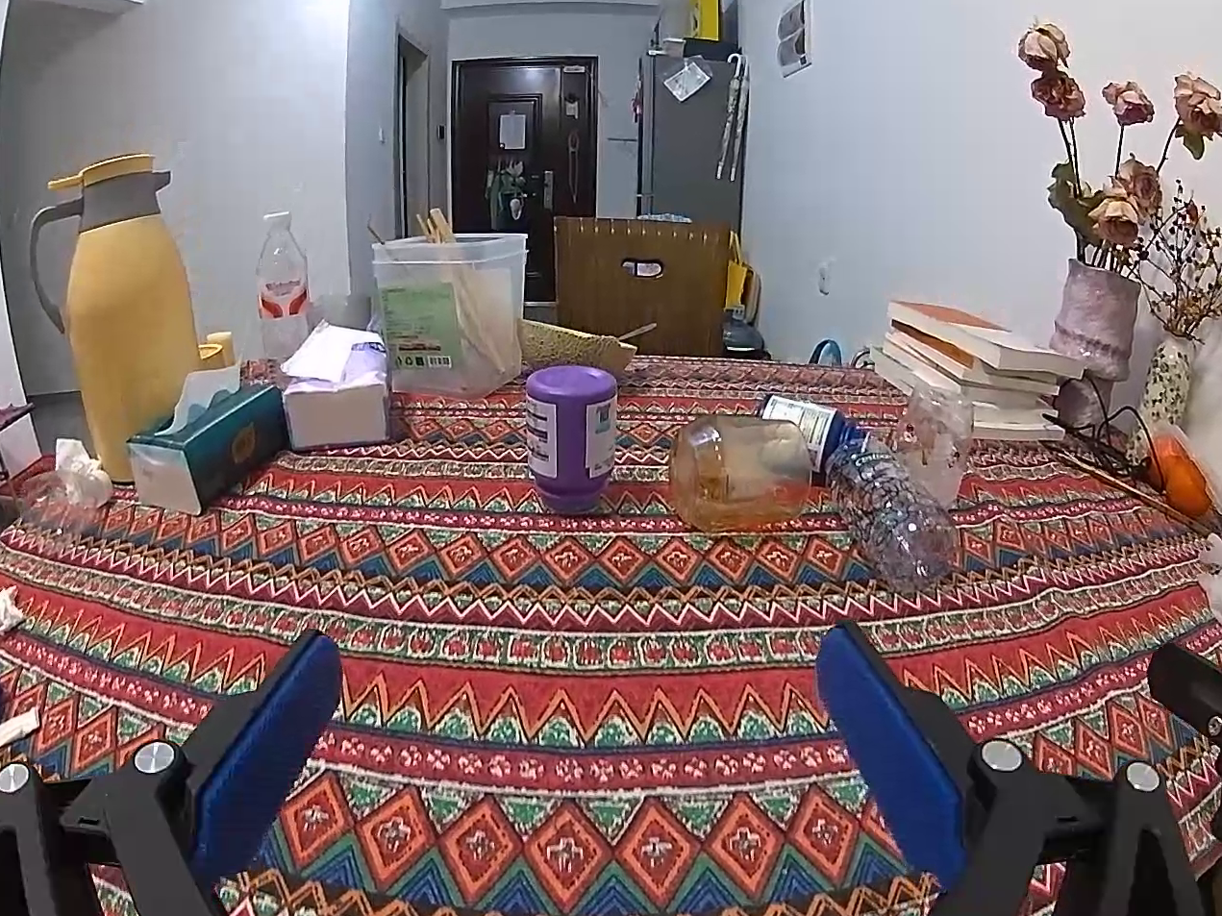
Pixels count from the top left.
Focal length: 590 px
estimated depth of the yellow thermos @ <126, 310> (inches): 15.8
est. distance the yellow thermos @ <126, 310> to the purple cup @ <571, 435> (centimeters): 41.3
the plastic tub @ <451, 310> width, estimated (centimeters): 16.2
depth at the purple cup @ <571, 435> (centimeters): 39.3
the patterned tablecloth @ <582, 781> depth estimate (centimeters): 23.1
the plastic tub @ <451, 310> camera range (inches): 23.6
